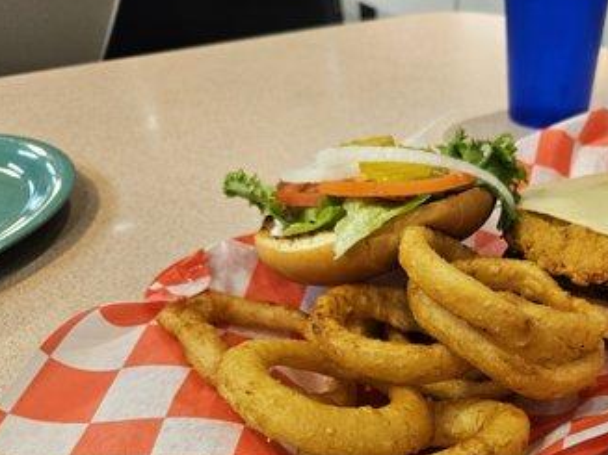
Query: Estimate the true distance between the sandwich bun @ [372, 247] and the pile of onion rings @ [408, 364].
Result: 8.2 cm
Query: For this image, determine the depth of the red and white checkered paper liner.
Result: 40.2 cm
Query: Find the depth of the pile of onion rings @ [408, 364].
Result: 39.6 cm
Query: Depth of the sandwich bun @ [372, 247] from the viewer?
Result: 46.0 cm
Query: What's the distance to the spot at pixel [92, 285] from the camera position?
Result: 52.3 cm
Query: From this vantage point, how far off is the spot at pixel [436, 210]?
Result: 46.1 cm
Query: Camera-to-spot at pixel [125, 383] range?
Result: 41.5 cm
